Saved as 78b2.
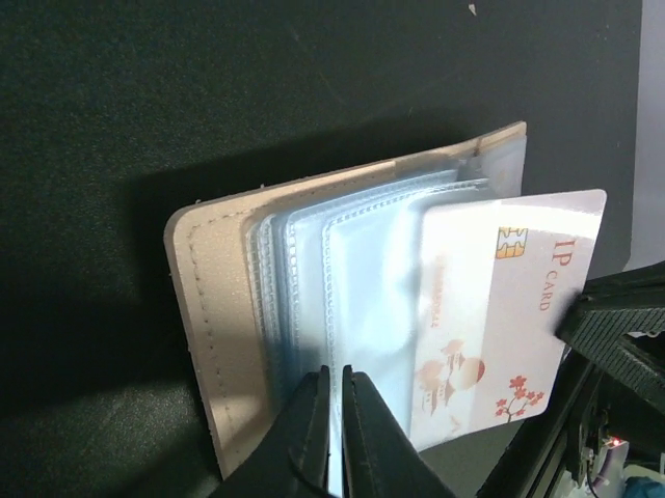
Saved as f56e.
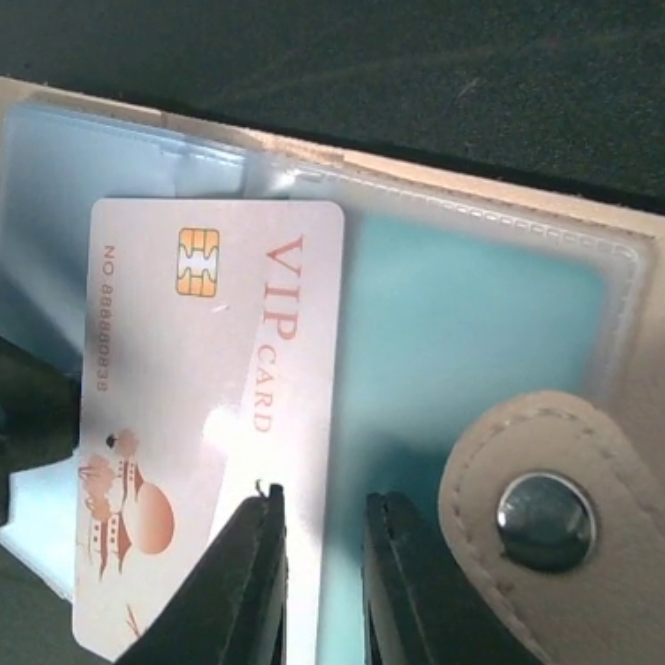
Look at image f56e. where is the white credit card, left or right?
left

